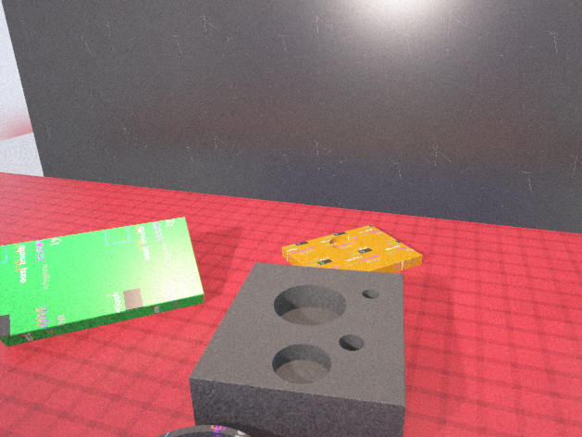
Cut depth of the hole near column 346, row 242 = 6 millimetres
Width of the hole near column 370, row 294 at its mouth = 13 millimetres
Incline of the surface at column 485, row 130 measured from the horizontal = 90°
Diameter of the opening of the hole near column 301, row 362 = 35 millimetres
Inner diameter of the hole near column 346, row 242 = 38 millimetres
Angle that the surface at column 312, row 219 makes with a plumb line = 90°
